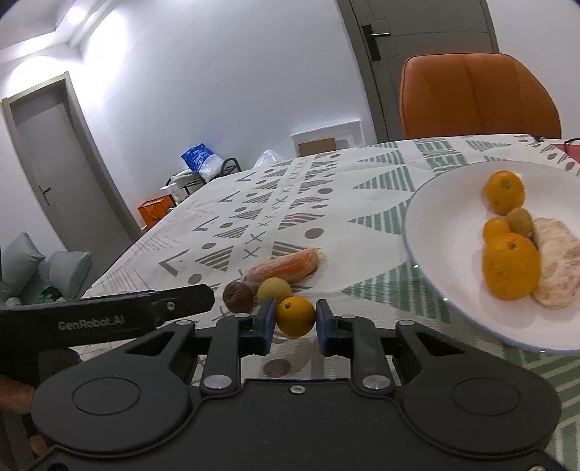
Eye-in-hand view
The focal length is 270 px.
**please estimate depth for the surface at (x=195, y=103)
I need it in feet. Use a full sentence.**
Relative to the camera, the surface at (x=195, y=103) sits at a depth of 5.5 ft.

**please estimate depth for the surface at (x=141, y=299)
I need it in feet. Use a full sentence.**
Relative to the camera, the surface at (x=141, y=299) sits at a depth of 0.4 ft.

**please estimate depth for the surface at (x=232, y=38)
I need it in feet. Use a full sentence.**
Relative to the camera, the surface at (x=232, y=38) sits at a depth of 4.4 ft.

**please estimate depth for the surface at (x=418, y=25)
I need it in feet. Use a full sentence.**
Relative to the camera, the surface at (x=418, y=25) sits at a depth of 3.3 ft.

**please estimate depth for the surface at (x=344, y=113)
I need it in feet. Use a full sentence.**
Relative to the camera, the surface at (x=344, y=113) sits at a depth of 4.9 ft.

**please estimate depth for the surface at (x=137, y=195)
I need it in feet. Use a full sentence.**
Relative to the camera, the surface at (x=137, y=195) sits at a depth of 7.8 ft.

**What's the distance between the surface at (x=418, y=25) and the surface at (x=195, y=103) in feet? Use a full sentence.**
The surface at (x=418, y=25) and the surface at (x=195, y=103) sit about 5.1 ft from each other.

